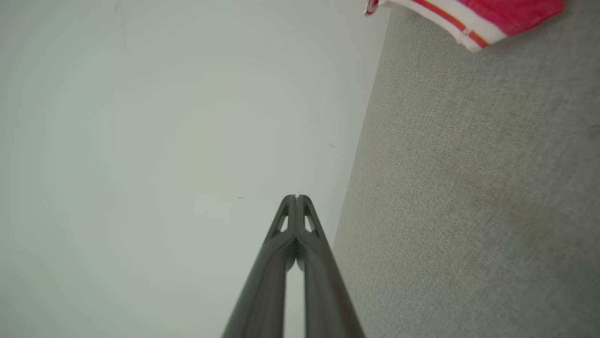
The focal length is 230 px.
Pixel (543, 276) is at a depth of 10.6 cm.
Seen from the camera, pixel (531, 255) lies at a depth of 11.3 cm.
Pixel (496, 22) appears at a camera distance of 10.7 cm.
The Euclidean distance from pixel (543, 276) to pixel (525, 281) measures 1.0 cm.
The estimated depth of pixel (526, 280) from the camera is 11.4 cm.
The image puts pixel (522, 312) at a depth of 11.4 cm.
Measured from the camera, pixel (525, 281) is 11.4 cm away.
